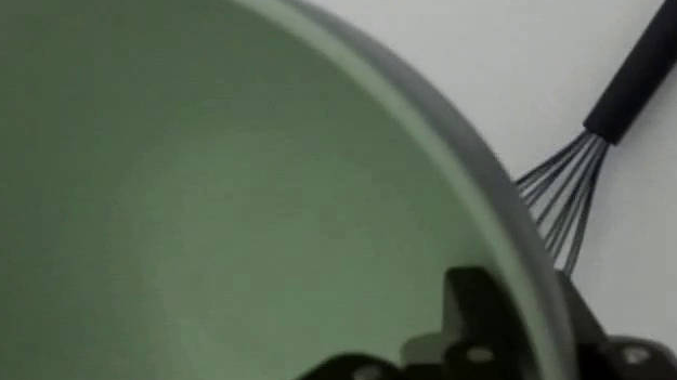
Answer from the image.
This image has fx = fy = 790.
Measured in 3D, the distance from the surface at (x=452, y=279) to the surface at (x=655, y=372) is 0.050 m.
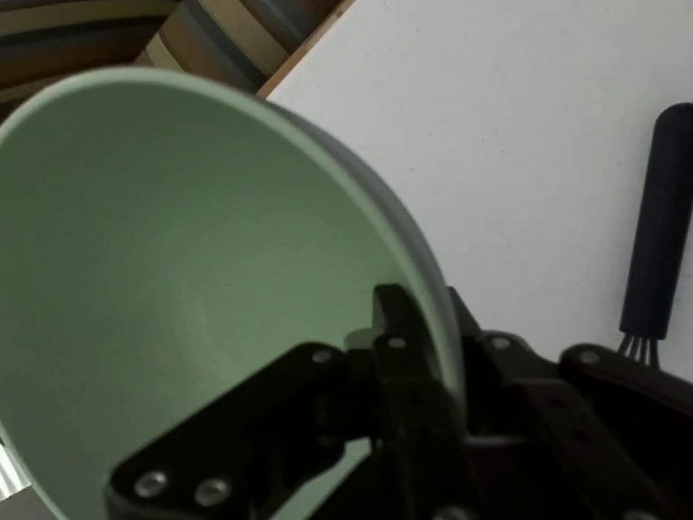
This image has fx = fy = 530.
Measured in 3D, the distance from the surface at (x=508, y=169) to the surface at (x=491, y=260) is 0.055 m.
